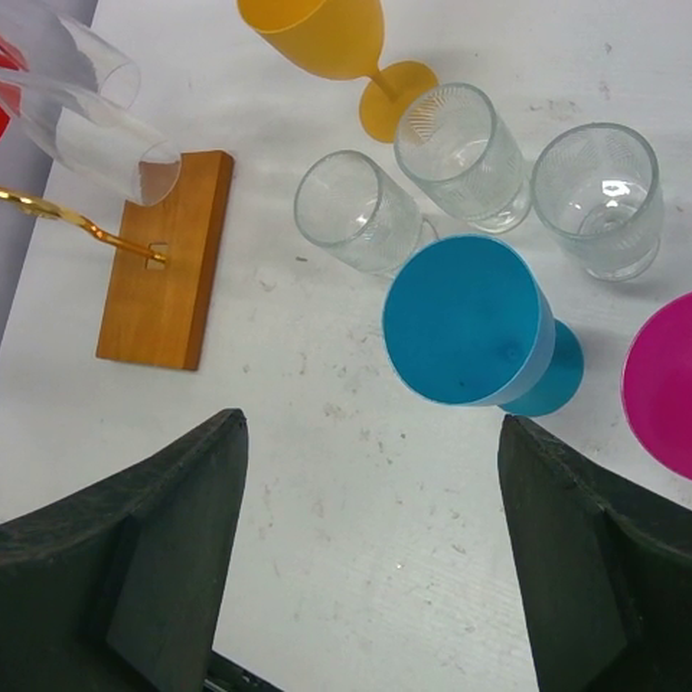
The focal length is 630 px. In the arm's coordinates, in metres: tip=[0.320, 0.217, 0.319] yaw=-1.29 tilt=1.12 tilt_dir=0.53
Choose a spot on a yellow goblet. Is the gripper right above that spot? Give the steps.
Yellow goblet: pixel (326, 32)
Where the gripper would land: (585, 449)
Gap right in the image: about -0.121 m
Gap up in the image: about 0.260 m
Image right, in the arm's axes = (cos(yaw), sin(yaw)) = (cos(-1.29), sin(-1.29)) = (0.277, -0.961)
Image up, in the arm's axes = (-sin(yaw), cos(yaw)) = (0.961, 0.277)
Move = gap right * image right + gap up * image up = -0.121 * (0.277, -0.961) + 0.260 * (0.961, 0.277) = (0.216, 0.188) m
Goal = tip + move = (0.320, 0.217) + (0.216, 0.188) = (0.536, 0.405) m
Distance to move = sqrt(0.216^2 + 0.188^2) = 0.286 m
Lined up (within 0.02 m)? 0.286 >= 0.02, so no
